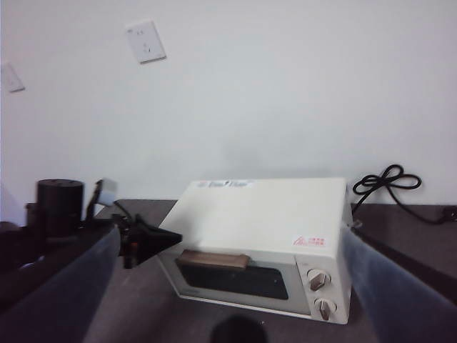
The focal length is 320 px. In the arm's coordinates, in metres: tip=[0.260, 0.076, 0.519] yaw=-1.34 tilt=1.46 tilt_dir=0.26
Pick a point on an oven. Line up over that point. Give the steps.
Oven: at (265, 242)
Spot straight below the gripper: below the image
Gap right in the image ~ -0.004 m
Gap up in the image ~ 0.318 m
Image right, in the arm's axes = (cos(yaw), sin(yaw)) = (cos(-1.34), sin(-1.34)) = (0.229, -0.973)
Image up, in the arm's axes = (-sin(yaw), cos(yaw)) = (0.973, 0.229)
Move = gap right * image right + gap up * image up = -0.004 * (0.229, -0.973) + 0.318 * (0.973, 0.229) = (0.308, 0.077) m
Goal = tip + move = (0.260, 0.076) + (0.308, 0.077) = (0.568, 0.153) m
Length of the move = sqrt(0.308**2 + 0.077**2) = 0.317 m
Lined up to begin with (within 0.02 m)? 0.317 >= 0.02, so no
